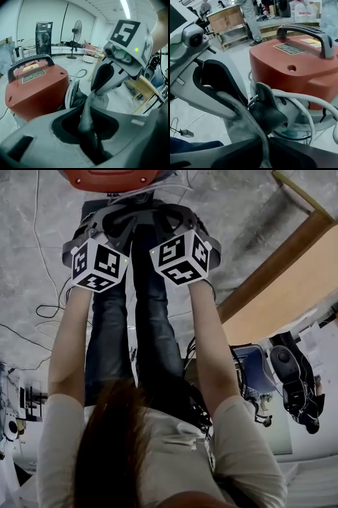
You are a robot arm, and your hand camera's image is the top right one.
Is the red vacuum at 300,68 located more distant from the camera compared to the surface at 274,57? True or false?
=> false
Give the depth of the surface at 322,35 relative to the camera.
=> 10.2 cm
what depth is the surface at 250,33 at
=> 173.0 cm
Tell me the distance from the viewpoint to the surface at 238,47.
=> 164.6 cm
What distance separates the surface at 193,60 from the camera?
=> 10.8 cm
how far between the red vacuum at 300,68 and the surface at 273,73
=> 4.1 cm
